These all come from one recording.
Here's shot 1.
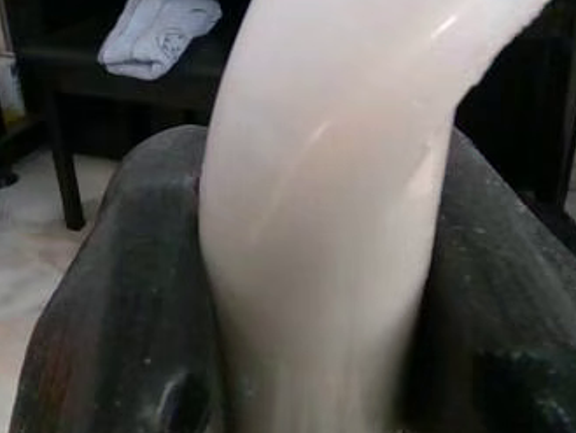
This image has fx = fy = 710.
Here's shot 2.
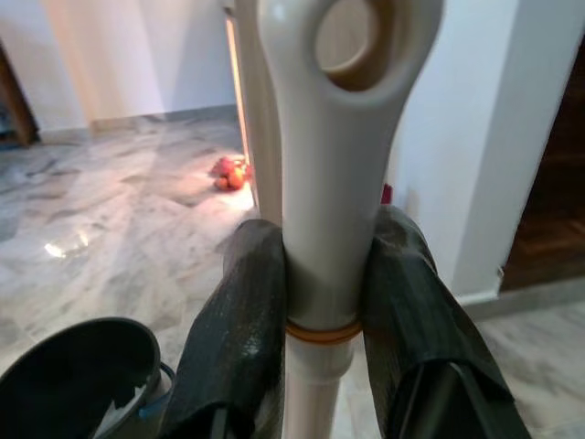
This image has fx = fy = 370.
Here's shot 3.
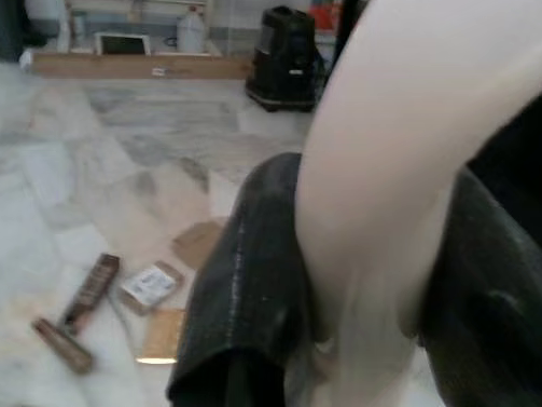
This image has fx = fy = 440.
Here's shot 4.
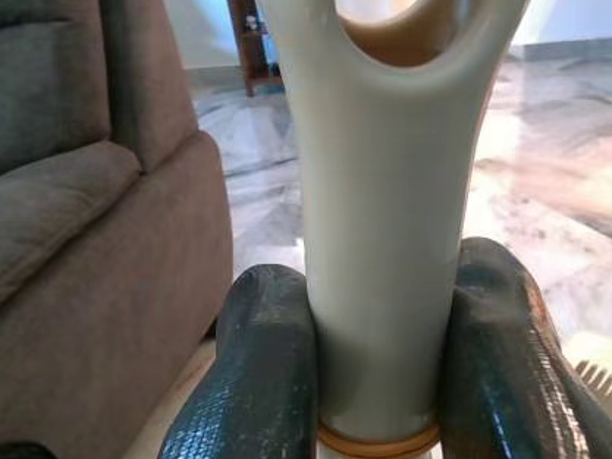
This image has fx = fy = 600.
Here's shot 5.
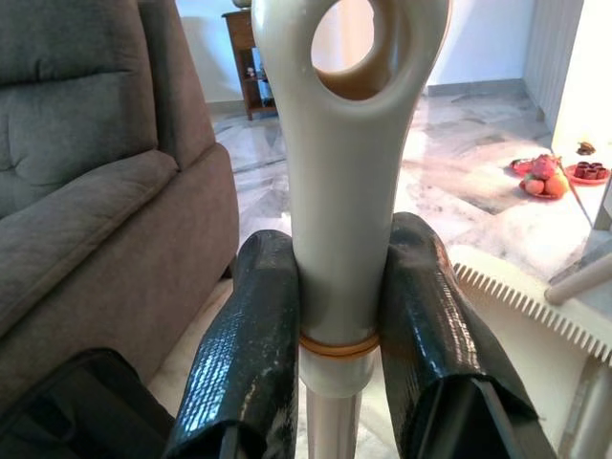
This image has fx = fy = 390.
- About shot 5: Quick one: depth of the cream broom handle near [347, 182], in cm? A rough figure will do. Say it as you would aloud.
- Seven centimetres
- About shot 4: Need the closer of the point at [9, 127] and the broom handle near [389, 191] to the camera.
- The broom handle near [389, 191]
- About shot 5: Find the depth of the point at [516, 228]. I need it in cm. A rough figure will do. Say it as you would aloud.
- One hundred thirty-six centimetres
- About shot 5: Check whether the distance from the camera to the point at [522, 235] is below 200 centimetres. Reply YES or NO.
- YES
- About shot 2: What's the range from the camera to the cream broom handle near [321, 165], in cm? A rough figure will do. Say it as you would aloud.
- Seven centimetres
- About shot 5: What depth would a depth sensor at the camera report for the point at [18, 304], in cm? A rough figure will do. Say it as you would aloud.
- Fifty-seven centimetres
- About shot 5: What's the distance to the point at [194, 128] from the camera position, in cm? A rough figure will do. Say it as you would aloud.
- One hundred one centimetres
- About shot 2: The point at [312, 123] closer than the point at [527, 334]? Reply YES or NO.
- YES
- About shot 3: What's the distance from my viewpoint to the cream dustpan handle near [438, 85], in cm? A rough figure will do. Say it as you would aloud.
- Seven centimetres
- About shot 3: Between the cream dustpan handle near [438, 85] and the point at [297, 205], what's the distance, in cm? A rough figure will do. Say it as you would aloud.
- Three centimetres
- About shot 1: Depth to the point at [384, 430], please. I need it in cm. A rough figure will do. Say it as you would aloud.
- Eight centimetres
